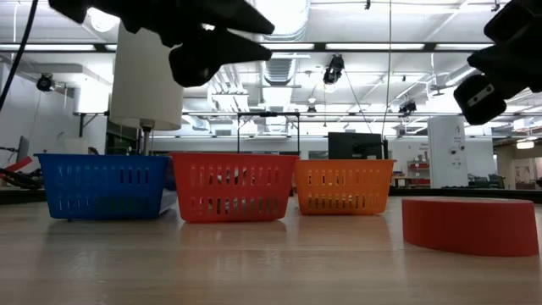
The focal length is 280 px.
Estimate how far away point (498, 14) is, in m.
0.34
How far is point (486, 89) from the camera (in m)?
0.35
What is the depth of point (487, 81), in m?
0.36
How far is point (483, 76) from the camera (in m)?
0.37
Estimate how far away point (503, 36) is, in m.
0.34
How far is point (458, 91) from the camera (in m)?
0.39
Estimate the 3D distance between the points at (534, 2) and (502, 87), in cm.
10.7
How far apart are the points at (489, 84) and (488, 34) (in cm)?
6.3
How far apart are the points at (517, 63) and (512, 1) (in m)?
0.10
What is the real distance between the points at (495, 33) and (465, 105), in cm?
9.2
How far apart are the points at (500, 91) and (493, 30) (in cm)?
8.8
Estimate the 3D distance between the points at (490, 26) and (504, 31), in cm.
1.7
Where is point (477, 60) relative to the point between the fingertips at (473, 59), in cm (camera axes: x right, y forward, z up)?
0.0, -0.5, -0.2
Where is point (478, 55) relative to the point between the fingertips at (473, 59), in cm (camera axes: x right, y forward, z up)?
0.2, -0.4, 0.3
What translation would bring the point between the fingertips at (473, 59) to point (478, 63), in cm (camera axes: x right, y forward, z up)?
0.3, -0.4, -0.5
